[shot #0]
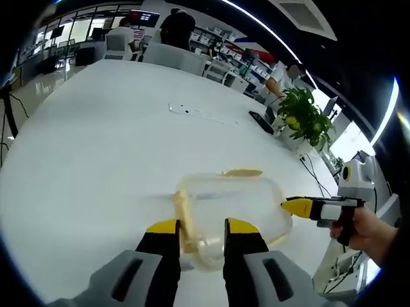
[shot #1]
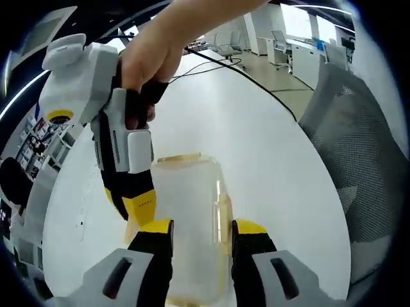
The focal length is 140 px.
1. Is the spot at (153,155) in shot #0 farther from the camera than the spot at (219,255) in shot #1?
Yes.
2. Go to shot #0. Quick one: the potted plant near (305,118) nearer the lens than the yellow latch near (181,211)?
No.
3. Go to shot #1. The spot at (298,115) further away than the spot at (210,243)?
Yes.
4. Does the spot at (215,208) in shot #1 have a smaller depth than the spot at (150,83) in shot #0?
Yes.
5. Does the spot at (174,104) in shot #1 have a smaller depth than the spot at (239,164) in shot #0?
No.
